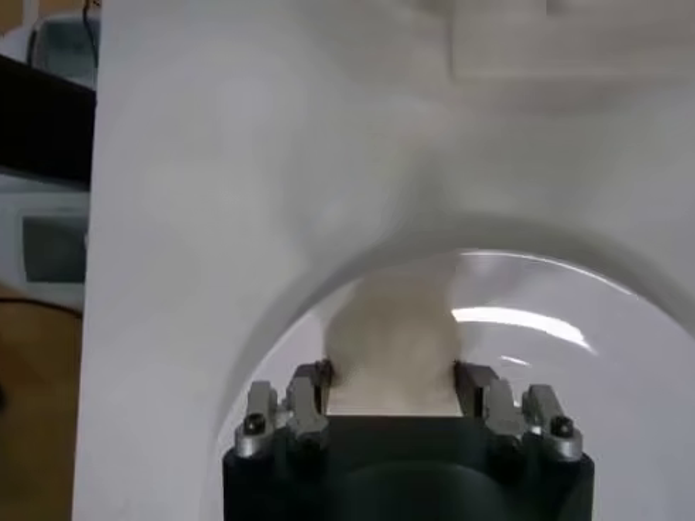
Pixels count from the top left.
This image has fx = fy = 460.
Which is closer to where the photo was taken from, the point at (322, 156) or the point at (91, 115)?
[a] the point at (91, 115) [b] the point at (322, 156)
b
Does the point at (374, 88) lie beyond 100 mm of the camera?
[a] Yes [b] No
a
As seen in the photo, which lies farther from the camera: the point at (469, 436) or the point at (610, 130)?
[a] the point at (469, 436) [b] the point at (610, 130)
b
